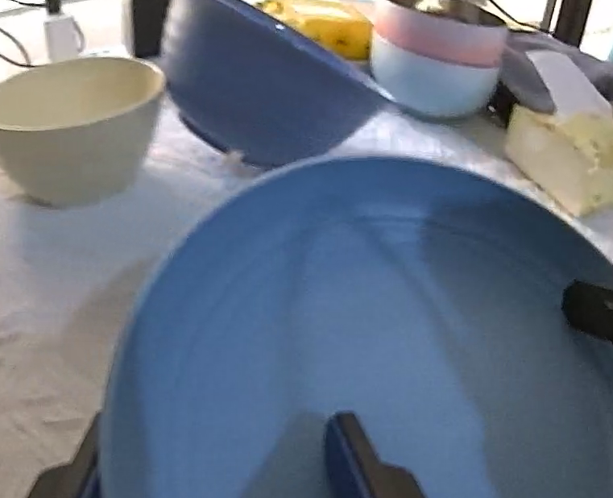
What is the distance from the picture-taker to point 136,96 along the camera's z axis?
306 mm

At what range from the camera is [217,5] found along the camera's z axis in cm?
23.0

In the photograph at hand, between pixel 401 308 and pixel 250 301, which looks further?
pixel 401 308

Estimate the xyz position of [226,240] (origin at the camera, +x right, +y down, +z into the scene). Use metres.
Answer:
(-0.022, -0.002, 0.137)

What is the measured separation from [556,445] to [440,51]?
1.027 feet

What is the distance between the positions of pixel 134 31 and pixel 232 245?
13.80 inches

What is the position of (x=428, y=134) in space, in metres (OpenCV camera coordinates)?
(0.106, -0.099, 0.409)

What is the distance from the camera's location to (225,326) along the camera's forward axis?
13.0 centimetres

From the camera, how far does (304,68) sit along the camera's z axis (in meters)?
0.240

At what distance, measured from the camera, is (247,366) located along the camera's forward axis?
0.128m

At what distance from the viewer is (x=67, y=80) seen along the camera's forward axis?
0.998 feet

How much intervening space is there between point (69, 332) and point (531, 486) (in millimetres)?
202

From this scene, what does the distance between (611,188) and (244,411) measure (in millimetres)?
365

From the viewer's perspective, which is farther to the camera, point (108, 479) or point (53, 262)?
point (53, 262)

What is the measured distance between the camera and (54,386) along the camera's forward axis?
18.4 centimetres

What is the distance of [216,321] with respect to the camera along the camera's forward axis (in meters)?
0.130

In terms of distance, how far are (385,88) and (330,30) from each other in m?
0.088

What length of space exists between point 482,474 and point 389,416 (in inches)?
1.43

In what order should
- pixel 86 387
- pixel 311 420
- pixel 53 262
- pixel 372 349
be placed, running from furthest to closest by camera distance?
pixel 53 262 → pixel 86 387 → pixel 372 349 → pixel 311 420

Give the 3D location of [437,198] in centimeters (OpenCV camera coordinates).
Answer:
(4.9, -1.9, 18.0)

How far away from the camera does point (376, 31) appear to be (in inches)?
15.83

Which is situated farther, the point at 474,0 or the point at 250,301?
the point at 474,0

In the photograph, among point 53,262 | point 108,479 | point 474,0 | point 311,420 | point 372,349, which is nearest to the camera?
point 108,479
